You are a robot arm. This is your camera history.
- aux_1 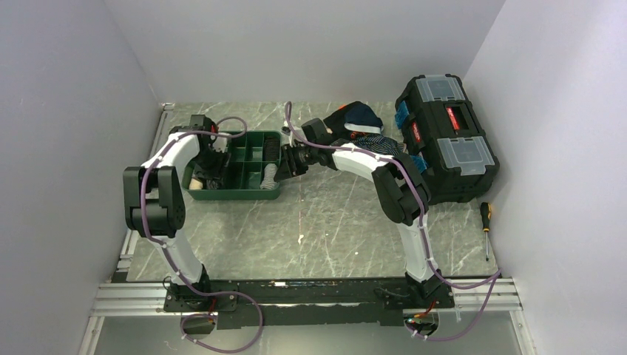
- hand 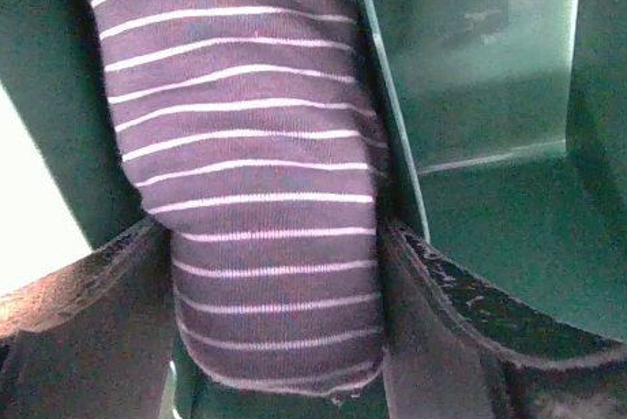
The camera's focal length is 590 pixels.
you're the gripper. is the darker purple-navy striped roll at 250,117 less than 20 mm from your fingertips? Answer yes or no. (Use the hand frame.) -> no
